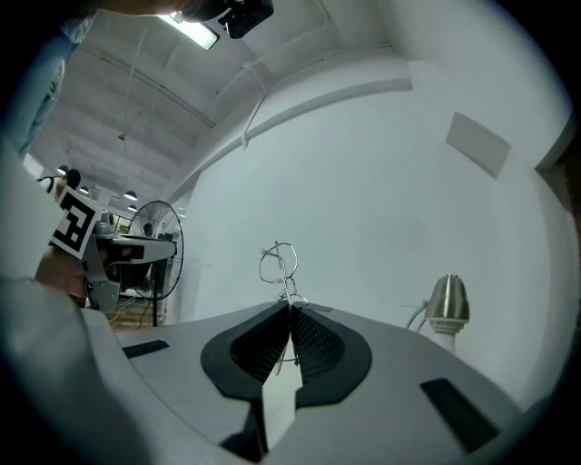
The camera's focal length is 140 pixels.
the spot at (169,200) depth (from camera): 271.5 centimeters
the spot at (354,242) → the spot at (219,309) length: 74.0 centimeters
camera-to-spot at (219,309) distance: 64.2 centimeters
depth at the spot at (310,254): 46.7 centimeters
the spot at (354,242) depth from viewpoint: 40.1 centimeters
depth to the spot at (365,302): 33.4 centimeters
